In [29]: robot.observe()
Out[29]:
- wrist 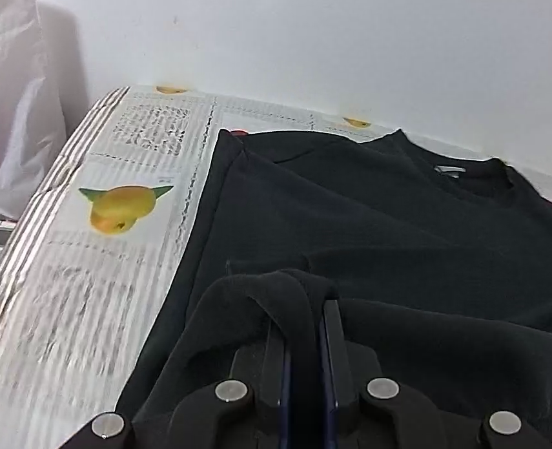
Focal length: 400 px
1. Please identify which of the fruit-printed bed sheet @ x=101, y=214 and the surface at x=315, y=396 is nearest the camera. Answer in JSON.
{"answer": "surface at x=315, y=396"}
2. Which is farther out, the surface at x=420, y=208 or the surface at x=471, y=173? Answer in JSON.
{"answer": "surface at x=471, y=173"}
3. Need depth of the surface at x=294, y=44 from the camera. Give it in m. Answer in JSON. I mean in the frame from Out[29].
{"answer_m": 0.471}
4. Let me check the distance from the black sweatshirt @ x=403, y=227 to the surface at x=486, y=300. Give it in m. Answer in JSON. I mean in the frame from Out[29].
{"answer_m": 0.108}
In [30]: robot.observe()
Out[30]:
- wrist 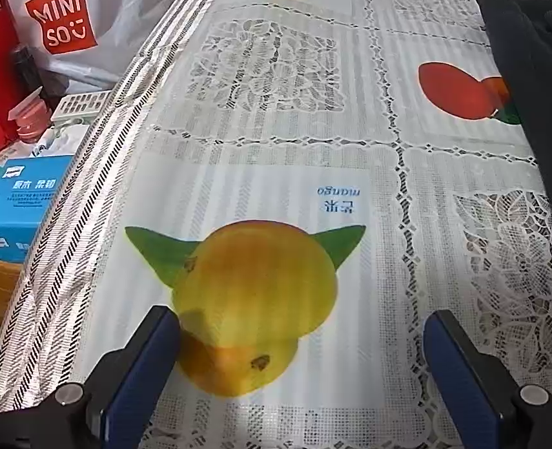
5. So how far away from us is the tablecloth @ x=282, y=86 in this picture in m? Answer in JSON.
{"answer_m": 0.202}
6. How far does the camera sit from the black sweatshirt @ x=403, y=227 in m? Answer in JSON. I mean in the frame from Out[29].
{"answer_m": 0.369}
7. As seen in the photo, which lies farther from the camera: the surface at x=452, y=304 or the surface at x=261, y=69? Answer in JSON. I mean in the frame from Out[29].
{"answer": "surface at x=261, y=69"}
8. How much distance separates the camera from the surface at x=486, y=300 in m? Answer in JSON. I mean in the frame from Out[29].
{"answer_m": 0.330}
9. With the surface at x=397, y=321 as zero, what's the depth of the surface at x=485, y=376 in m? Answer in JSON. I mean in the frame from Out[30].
{"answer_m": -0.047}
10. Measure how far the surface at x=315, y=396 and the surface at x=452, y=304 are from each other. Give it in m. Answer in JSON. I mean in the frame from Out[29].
{"answer_m": 0.265}
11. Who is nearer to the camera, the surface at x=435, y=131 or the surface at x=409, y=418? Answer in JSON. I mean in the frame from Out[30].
{"answer": "surface at x=409, y=418"}
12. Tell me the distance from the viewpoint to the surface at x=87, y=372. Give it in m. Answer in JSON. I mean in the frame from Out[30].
{"answer_m": 0.116}
